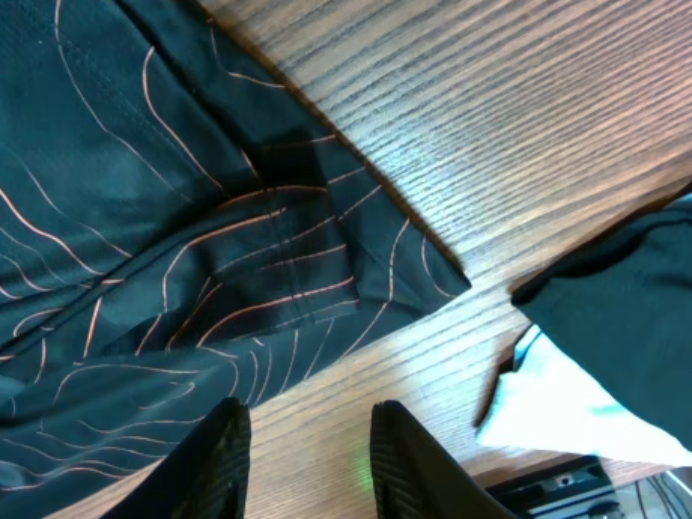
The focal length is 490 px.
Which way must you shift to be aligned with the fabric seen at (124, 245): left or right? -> left
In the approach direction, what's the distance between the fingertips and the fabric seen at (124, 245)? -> roughly 7.8 cm
